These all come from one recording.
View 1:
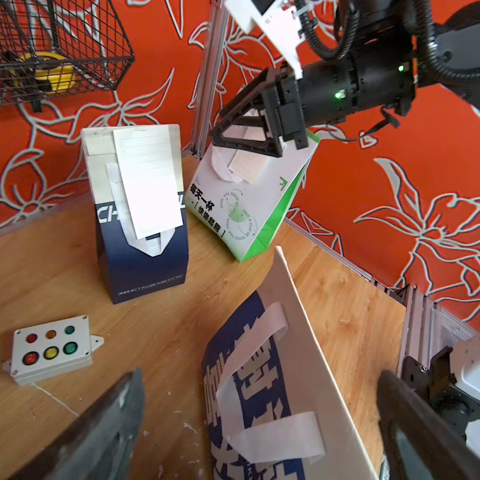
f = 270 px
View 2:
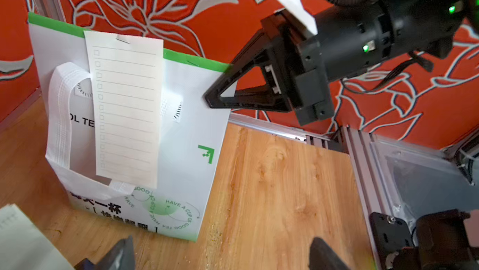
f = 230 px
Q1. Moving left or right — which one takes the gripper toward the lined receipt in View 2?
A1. Left.

